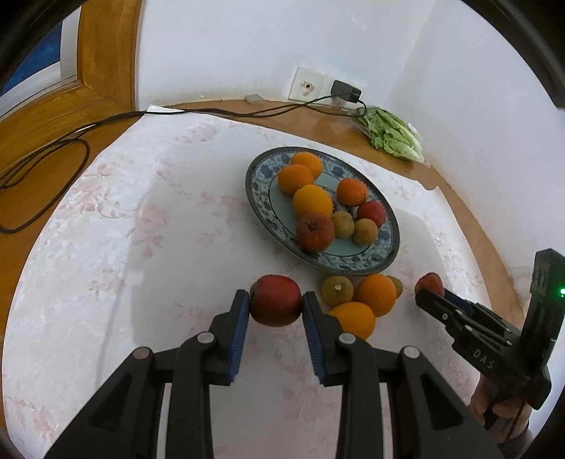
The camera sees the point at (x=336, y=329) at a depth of 8.6 cm.
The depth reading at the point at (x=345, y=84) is 40.7 cm.
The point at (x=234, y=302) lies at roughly 10.4 cm from the camera.
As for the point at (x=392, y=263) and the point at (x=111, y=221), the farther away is the point at (x=392, y=263).
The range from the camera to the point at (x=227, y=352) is 7.2 cm.
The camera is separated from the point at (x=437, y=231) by 27.9 cm.
